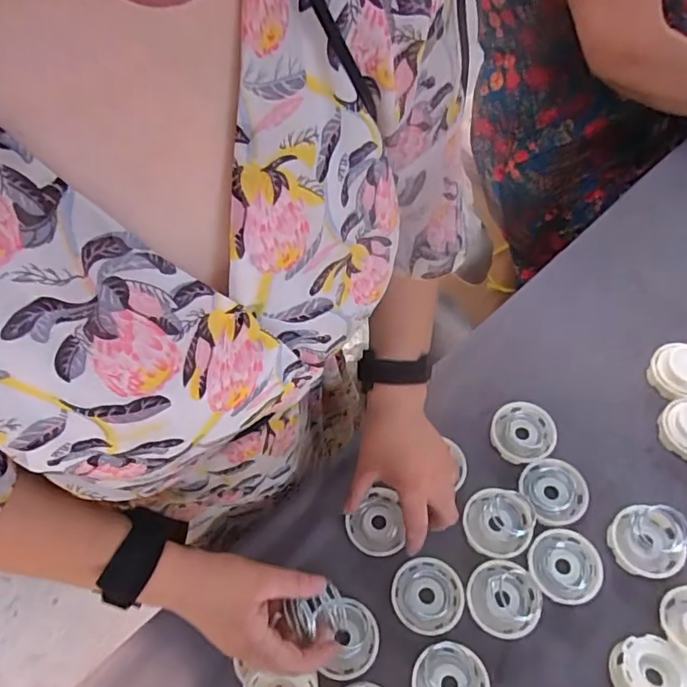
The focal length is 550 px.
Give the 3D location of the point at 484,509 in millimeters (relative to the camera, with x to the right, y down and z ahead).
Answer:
(133, 157, 516)

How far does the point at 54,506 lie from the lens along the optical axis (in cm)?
33.2

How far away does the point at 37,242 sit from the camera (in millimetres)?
187

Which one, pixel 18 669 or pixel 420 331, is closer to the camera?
pixel 420 331

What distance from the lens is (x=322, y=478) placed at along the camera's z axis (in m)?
0.544

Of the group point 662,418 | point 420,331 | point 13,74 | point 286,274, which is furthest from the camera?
point 662,418

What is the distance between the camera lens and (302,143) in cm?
24.5

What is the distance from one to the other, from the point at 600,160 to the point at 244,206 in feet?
2.455

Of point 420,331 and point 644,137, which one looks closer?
point 420,331

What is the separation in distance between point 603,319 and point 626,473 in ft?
0.578

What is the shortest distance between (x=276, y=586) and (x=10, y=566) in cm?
16.4

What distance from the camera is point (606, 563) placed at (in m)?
0.485

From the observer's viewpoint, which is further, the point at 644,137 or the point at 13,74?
the point at 644,137

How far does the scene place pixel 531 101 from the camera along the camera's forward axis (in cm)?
84.4

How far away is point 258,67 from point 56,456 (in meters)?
0.189

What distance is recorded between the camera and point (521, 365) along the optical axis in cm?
59.9

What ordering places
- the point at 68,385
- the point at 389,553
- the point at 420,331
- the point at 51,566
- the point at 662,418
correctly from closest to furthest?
the point at 68,385 → the point at 51,566 → the point at 420,331 → the point at 389,553 → the point at 662,418

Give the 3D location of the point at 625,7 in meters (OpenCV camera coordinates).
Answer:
(0.343, -0.408, 0.693)

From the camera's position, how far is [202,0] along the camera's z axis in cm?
20.1

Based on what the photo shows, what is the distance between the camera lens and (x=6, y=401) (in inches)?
8.50

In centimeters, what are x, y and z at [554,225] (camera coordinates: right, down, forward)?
(33.3, -18.5, 88.1)

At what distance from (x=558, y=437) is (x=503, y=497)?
0.280 feet
